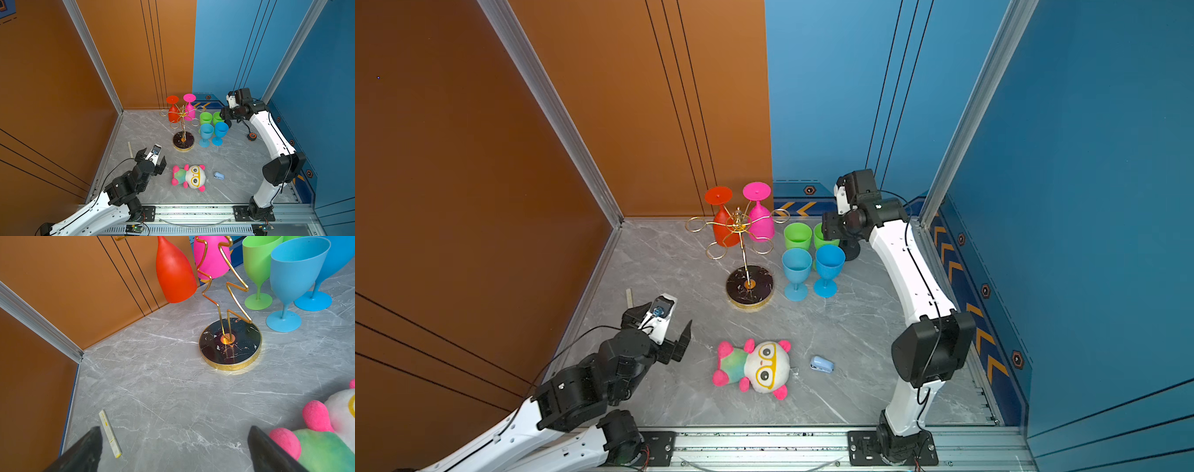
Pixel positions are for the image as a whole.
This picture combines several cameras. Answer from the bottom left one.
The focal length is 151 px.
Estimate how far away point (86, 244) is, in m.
0.47
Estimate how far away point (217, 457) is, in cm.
27.1
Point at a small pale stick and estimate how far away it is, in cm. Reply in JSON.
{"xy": [109, 433], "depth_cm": 36.4}
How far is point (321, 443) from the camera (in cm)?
19.2
